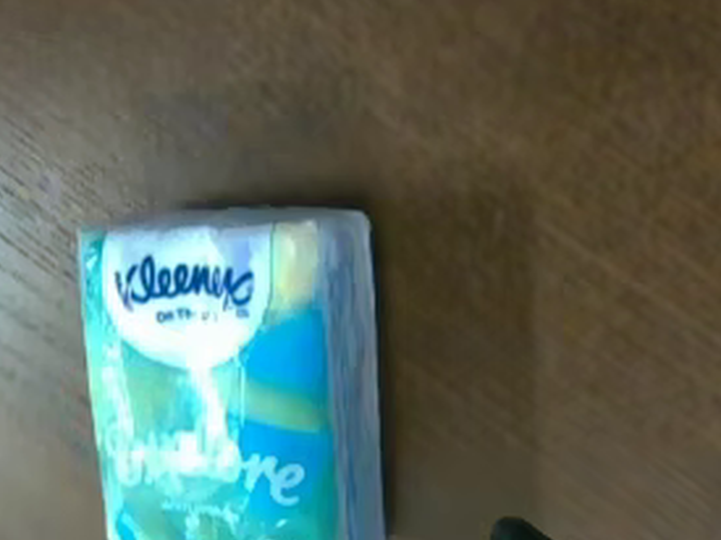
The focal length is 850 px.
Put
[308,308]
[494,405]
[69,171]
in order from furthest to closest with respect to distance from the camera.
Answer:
[69,171]
[494,405]
[308,308]

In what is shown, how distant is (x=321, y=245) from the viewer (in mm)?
141

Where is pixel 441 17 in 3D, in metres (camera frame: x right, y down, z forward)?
(0.014, -0.045, 0.154)

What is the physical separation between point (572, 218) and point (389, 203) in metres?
0.03

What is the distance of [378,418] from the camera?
165 mm

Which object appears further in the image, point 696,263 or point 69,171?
point 69,171

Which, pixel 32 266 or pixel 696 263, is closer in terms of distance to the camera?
pixel 696 263

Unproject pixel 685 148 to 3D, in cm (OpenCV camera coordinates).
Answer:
(5.1, -1.9, 14.5)

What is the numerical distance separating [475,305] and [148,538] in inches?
2.94

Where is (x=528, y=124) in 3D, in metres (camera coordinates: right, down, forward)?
(0.028, -0.025, 0.152)

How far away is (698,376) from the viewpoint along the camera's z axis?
0.15 meters

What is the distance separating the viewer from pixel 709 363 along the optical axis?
5.86 inches

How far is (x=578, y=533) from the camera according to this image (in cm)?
16.1

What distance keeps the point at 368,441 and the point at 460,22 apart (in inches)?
3.01

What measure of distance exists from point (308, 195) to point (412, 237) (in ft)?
0.07

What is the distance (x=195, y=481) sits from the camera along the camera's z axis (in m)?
0.15

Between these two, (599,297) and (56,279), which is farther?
(56,279)

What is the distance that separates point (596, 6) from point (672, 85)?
1.7 centimetres

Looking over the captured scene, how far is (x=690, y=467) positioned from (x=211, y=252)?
0.287 ft

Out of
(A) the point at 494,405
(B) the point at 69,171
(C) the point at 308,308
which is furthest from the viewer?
(B) the point at 69,171

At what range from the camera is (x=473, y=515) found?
0.17m

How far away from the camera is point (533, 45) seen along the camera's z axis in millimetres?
150

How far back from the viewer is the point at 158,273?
148 millimetres
